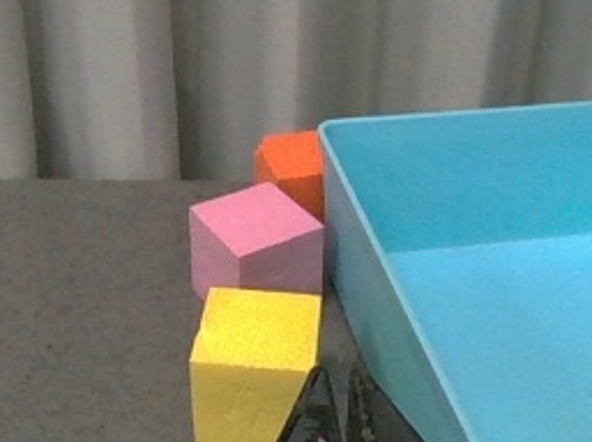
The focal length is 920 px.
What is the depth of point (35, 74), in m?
0.70
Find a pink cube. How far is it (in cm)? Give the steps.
Position in the image: (254, 242)
Edge pixels: (192, 242), (323, 236)
Size in pixels = √((323 − 192)² + (242 − 236)²) = 131 px
Actual size ≈ 7.7 cm
Distance from the camera = focal length × actual size ÷ size in pixels = 920 × 7.7 ÷ 131 = 54.1 cm
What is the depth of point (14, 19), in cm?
66.5
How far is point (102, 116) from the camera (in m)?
0.69
